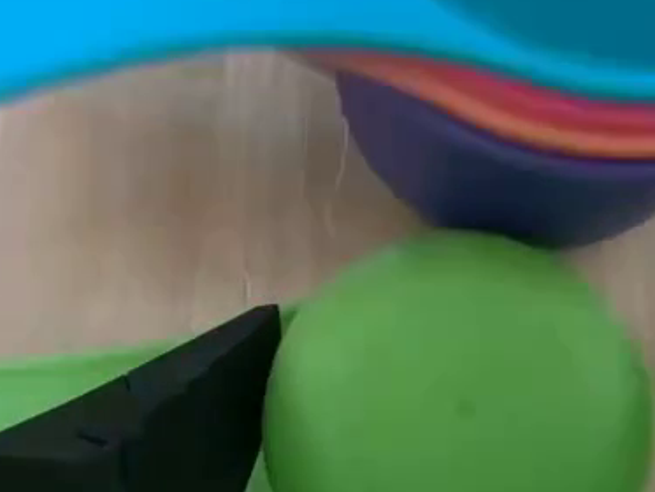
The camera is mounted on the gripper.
Measured from the camera, the green cup at (455, 392) is 80 mm away.
In this image, the depth of the surface at (71, 28) is roughly 79 mm.
A string stretched from the green cup at (455, 392) to the surface at (71, 28) would measure 71 mm.
Along the camera's viewing axis, the surface at (318, 262) is 126 mm out.
